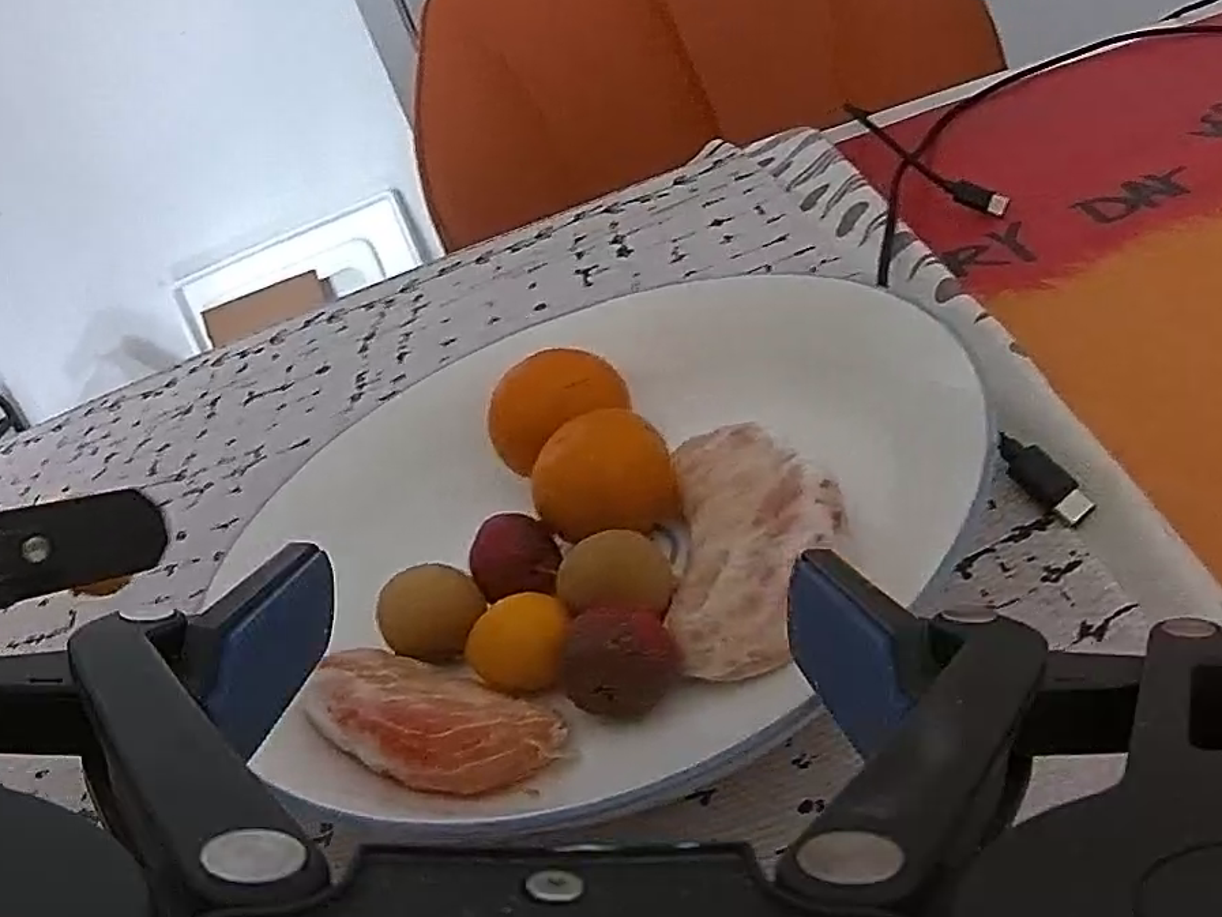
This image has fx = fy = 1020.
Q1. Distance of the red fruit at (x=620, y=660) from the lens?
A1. 201 mm.

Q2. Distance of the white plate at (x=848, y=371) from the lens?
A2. 259 mm.

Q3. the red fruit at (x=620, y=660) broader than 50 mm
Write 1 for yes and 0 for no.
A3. 0

